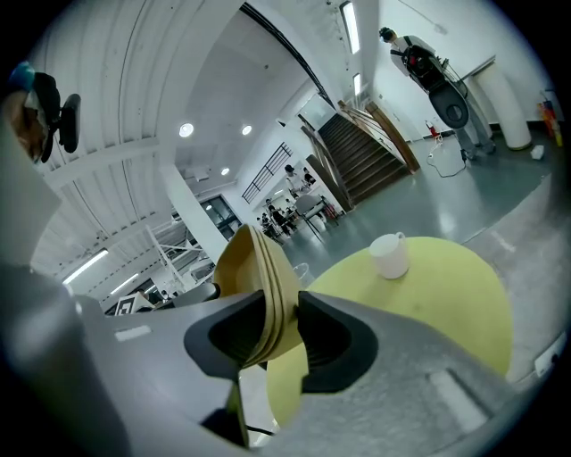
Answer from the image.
Q1. what is distance of the surface at [375, 154] to the camera
A: 7.6 feet
B: 16.0 feet
A1. A

Q2. distance camera the surface at [319, 115]
A: 17.7 feet
B: 11.9 feet
A2. A

Q3. Give the depth of the surface at [233, 129] relative to the camera.
A: 6.3 feet
B: 17.4 feet
C: 10.5 feet
A3. B

Q4. What is the distance between the surface at [319, 115] and the surface at [252, 108], measured point to point?
A: 6.4 feet
B: 17.6 feet
C: 3.8 feet
D: 10.6 feet
A4. D

